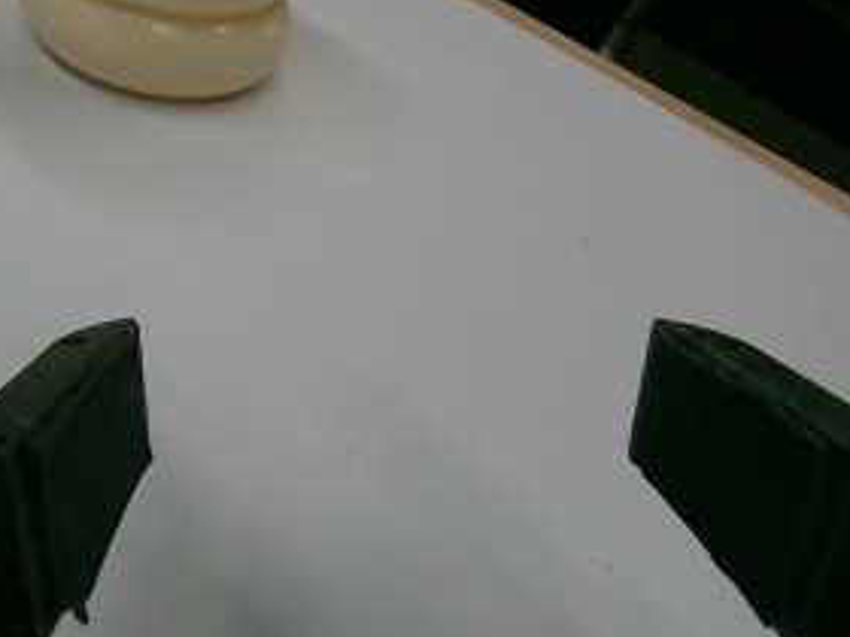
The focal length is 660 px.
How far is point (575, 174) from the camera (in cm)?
29.5
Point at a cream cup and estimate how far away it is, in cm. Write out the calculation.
Position in the image: (159, 22)
Opposite edges: (34, 34), (286, 34)
Size in pixels = 286 - 34 = 252 px
Real size ~ 9.1 cm
Depth = focal length * real size / size in pixels = 660 * 9.1 / 252 = 23.8 cm
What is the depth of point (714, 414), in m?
0.09
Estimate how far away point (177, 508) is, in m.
0.15
